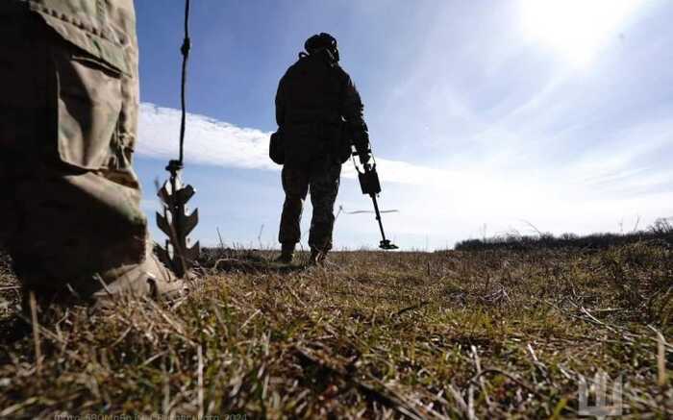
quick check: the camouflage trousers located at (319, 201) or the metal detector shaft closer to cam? camouflage trousers
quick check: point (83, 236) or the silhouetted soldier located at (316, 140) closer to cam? point (83, 236)
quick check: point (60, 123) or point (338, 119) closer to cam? point (60, 123)
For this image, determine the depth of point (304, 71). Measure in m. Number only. 3.75
